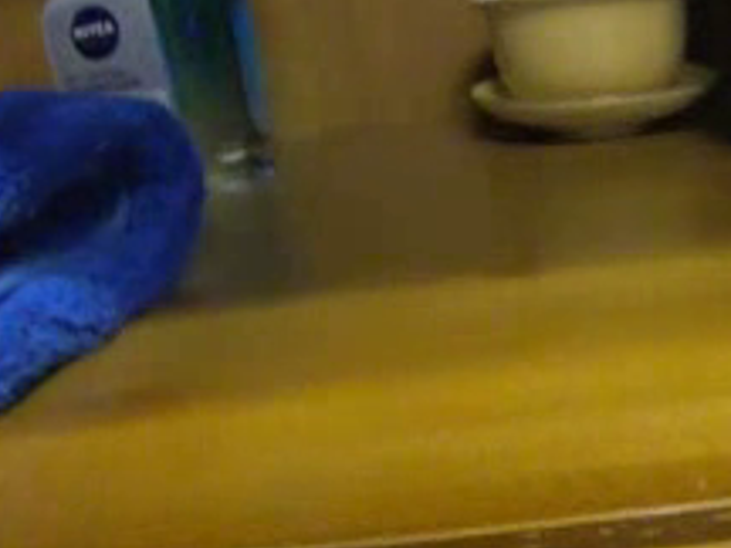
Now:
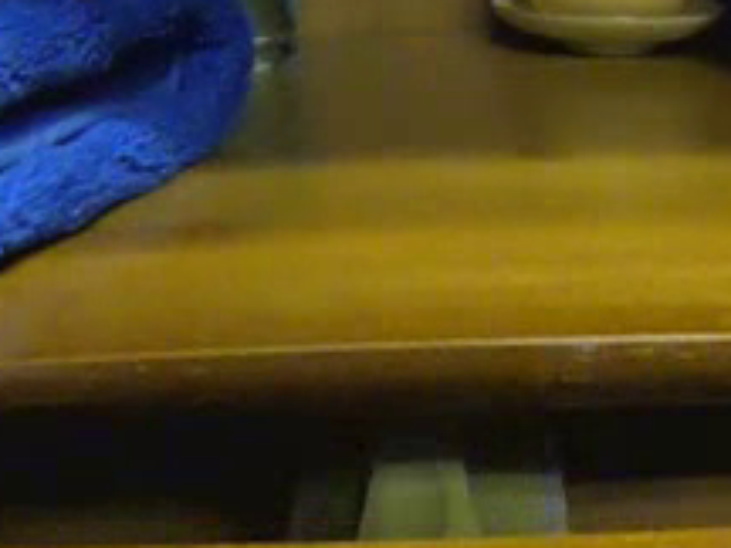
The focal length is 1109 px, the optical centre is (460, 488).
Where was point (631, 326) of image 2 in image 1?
[585, 501]
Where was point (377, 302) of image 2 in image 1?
[300, 487]
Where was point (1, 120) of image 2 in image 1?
out of view
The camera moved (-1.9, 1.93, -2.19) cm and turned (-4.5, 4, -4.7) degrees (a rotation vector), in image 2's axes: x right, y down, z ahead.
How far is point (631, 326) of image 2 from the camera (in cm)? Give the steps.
In image 1: (585, 501)
Lens distortion: too large to triangulate
Estimated depth ≈ 16.1 cm
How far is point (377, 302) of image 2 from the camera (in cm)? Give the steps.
In image 1: (300, 487)
Lens distortion: too large to triangulate
Estimated depth ≈ 17.2 cm
